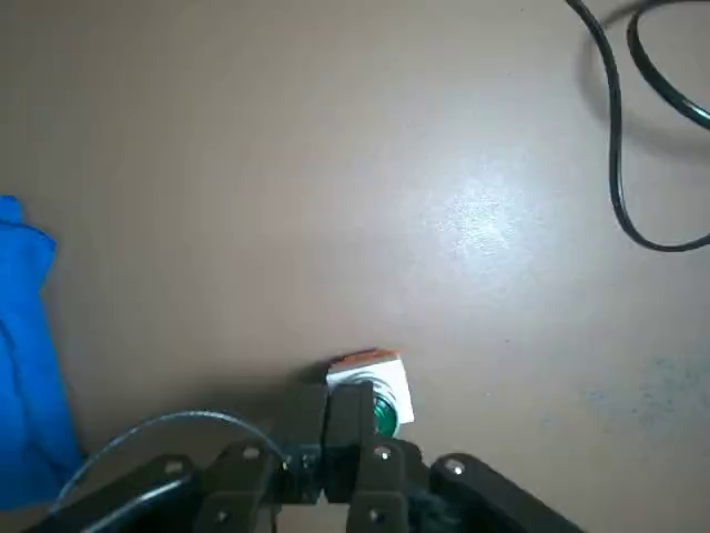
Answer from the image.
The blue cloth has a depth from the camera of 24 centimeters.
